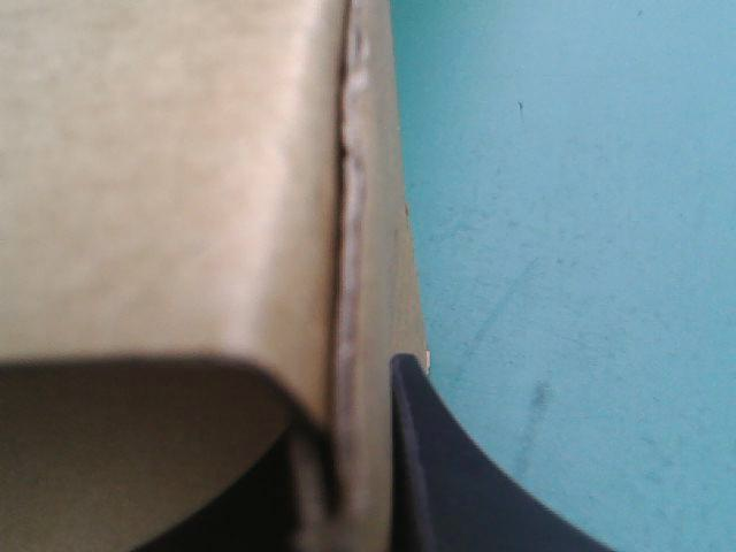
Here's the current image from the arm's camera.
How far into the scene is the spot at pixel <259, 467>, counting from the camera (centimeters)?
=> 7.8 centimeters.
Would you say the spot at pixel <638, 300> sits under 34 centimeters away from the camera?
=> yes
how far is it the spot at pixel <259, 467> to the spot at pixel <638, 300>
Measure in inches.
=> My estimate is 7.5 inches.
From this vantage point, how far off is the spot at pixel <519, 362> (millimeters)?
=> Maybe 222 millimeters.
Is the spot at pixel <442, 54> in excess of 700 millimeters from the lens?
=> no
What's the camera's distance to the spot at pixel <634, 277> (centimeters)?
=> The spot at pixel <634, 277> sits about 23.0 centimeters away.
